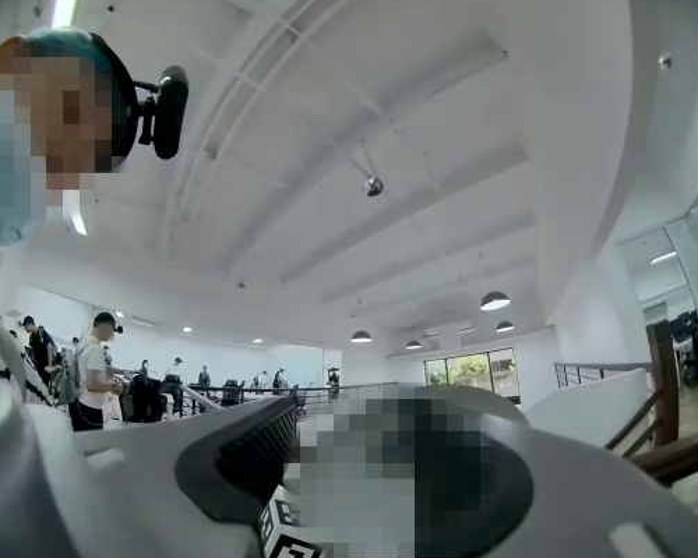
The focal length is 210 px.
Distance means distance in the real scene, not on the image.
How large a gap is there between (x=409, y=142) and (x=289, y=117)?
4.652 ft

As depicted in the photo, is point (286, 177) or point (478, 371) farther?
point (478, 371)

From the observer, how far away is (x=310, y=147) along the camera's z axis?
2.367 m

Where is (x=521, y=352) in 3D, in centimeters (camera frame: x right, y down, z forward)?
(546.2, 221.2, 531.1)

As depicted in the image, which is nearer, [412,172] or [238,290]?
[412,172]

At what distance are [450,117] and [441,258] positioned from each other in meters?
2.813

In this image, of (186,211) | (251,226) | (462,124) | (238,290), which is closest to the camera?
(462,124)

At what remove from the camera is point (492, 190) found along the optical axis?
2.839 meters

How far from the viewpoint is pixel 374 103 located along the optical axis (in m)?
1.884

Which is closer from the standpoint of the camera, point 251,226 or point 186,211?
point 186,211

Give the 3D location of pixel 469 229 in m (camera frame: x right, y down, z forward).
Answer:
(2.238, -0.957, 3.610)

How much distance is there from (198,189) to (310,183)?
1.514 m

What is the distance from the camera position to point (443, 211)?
3314mm

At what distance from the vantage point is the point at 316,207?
3.256m

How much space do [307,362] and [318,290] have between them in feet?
7.544

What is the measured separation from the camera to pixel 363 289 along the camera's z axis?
5387 millimetres

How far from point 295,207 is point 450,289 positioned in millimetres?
4192

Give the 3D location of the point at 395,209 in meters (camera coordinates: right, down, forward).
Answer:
(0.755, -1.134, 3.353)

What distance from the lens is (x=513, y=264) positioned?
13.902 feet

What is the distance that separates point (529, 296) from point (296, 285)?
22.153 feet

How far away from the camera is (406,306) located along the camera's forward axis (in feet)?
19.906

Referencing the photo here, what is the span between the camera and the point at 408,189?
2981 mm

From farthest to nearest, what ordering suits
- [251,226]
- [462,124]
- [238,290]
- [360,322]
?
1. [360,322]
2. [238,290]
3. [251,226]
4. [462,124]
